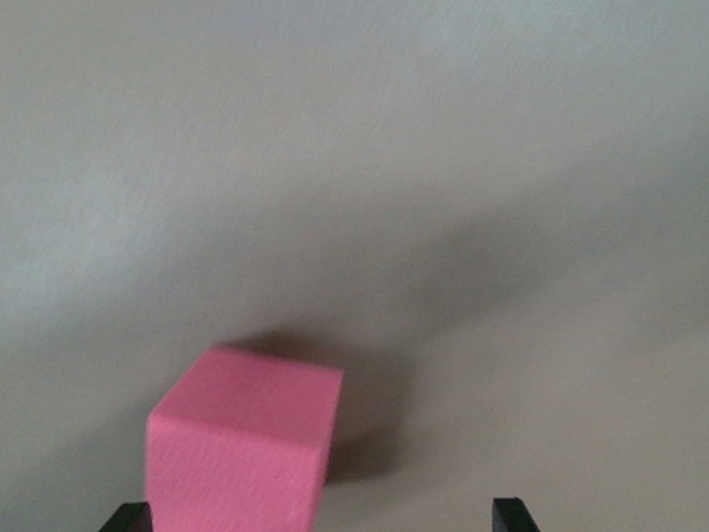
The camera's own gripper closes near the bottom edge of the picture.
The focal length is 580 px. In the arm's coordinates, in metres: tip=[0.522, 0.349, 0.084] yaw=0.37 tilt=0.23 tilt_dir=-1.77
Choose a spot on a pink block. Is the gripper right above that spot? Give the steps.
Pink block: pixel (242, 429)
Going straight down, the gripper lands at: (361, 374)
Error right in the picture ≈ -0.034 m
Error up in the picture ≈ 0.006 m (as if seen from straight overhead; perspective puts the point's pixel below the landing spot)
Picture right, in the arm's axes = (cos(yaw), sin(yaw)) = (cos(0.37), sin(0.37)) = (0.932, 0.362)
Picture up, in the arm's axes = (-sin(yaw), cos(yaw)) = (-0.362, 0.932)
Move = error right × picture right + error up × picture up = -0.034 × (0.932, 0.362) + 0.006 × (-0.362, 0.932) = (-0.034, -0.007) m
New position = tip + move = (0.522, 0.349) + (-0.034, -0.007) = (0.488, 0.342) m
Distance to move = √((-0.034)² + (-0.007)²) = 0.035 m
Lined up (within 0.02 m)? 0.035 ≥ 0.02, so no
